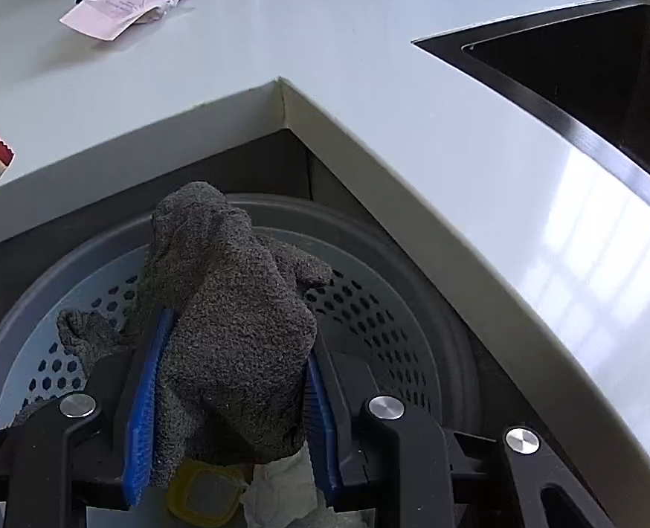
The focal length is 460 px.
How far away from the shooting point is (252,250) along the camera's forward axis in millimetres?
117

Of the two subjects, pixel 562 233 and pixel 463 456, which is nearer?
pixel 463 456

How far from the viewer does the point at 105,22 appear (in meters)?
0.294

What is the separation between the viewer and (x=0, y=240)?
8.81 inches

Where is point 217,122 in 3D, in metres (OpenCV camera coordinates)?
(-0.061, -0.082, 0.251)

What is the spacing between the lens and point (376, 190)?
0.698ft

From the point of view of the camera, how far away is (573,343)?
135mm

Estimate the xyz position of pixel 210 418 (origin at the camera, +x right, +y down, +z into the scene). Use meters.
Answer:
(-0.027, 0.039, 0.107)

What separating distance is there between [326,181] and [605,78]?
0.345 metres

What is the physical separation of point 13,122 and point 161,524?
362 millimetres

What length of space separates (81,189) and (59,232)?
0.125 feet

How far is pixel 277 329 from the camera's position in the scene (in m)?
0.107

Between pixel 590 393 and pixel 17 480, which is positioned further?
pixel 590 393

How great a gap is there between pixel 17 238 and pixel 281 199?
16.7 centimetres

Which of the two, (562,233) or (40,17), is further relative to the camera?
(40,17)

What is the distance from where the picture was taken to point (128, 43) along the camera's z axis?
31.6 centimetres

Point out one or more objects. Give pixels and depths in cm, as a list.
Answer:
- pink-white packet (132,2): 30.7 cm
- open bin (384,303): 25.9 cm
- crumpled dark grey cloth (228,303): 10.9 cm
- yellow lid (202,500): 38.7 cm

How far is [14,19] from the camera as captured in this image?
0.453 meters
